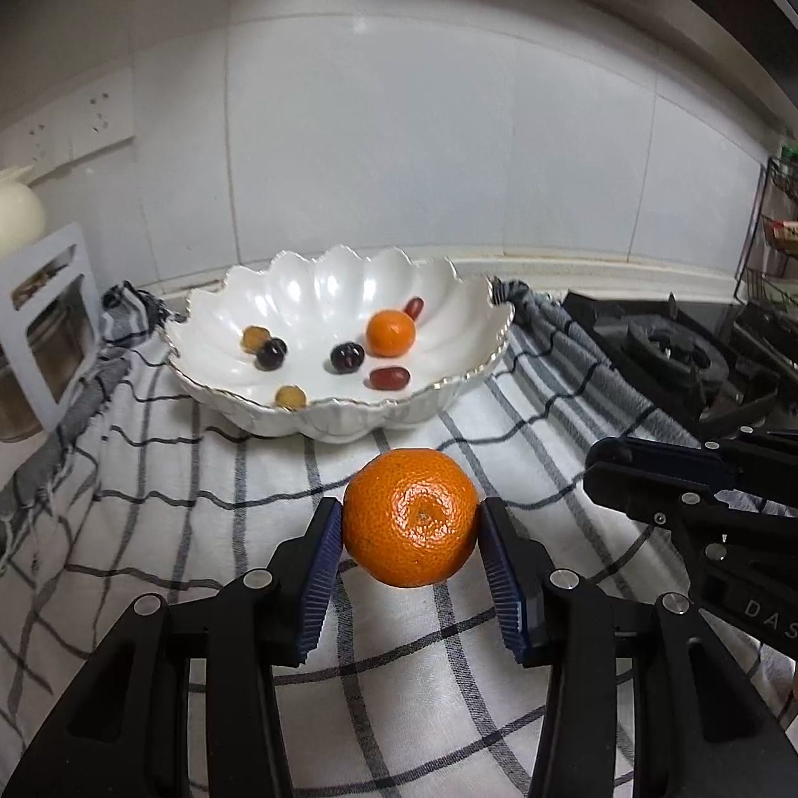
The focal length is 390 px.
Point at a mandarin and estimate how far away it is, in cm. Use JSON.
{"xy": [411, 526], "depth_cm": 10.8}
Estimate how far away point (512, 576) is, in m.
0.08
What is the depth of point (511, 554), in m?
0.09
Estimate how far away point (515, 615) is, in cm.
7.1
